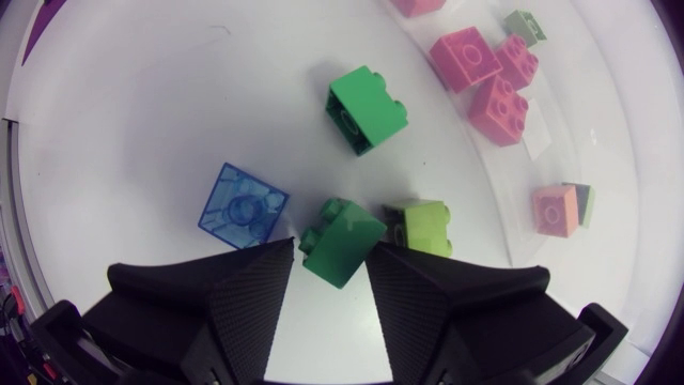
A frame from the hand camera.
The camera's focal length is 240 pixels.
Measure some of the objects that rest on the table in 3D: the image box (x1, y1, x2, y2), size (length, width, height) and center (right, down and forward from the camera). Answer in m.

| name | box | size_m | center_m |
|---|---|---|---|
| lime green toy block | [326, 66, 407, 156] | [0.031, 0.023, 0.031] | [0.010, -0.036, 0.108] |
| lime green toy block | [299, 198, 387, 289] | [0.037, 0.029, 0.016] | [-0.002, 0.023, 0.116] |

